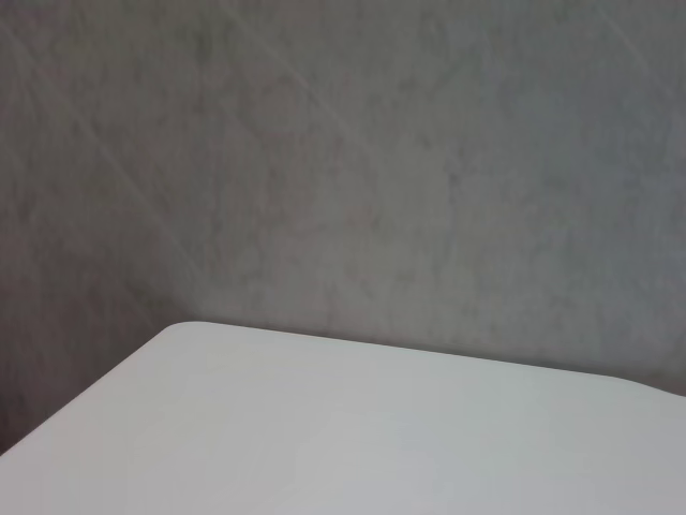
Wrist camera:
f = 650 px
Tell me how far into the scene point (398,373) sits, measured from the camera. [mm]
Roughly 536 mm.
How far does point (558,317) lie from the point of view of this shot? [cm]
Roughly 55.4 cm.
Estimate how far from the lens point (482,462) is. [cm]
Roughly 41.8 cm.
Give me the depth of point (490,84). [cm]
Roughly 51.9 cm.
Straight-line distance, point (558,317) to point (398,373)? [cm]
Roughly 14.5 cm.
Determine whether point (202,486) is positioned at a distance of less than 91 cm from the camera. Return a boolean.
True
